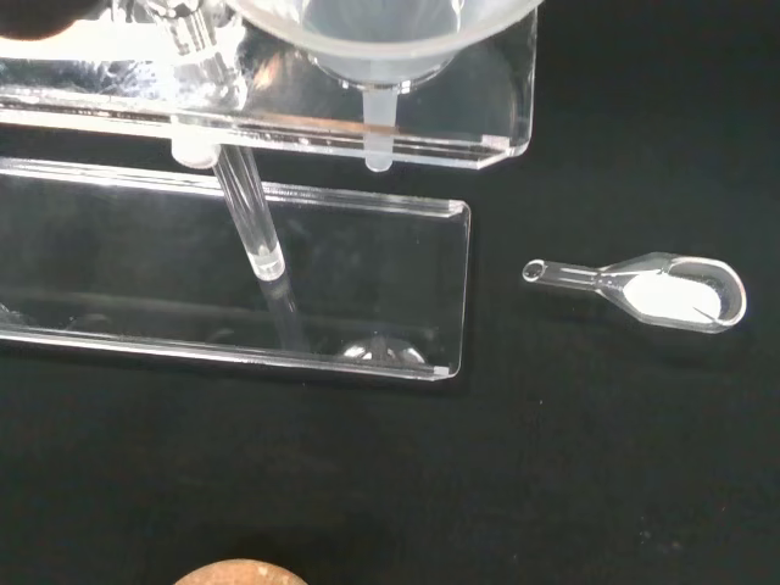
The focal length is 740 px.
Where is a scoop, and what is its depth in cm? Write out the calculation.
Location: (659, 289)
Edges: (523, 269), (747, 301)
Span in pixels = sqrt((747 - 523)^2 + (301 - 269)^2) = 226 px
Physical span: about 10.6 cm
Depth = focal length * physical span / span in pixels = 740 * 10.6 / 226 = 34.7 cm
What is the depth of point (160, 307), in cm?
36.5
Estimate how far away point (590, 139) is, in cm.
40.8
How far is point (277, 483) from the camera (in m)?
0.34
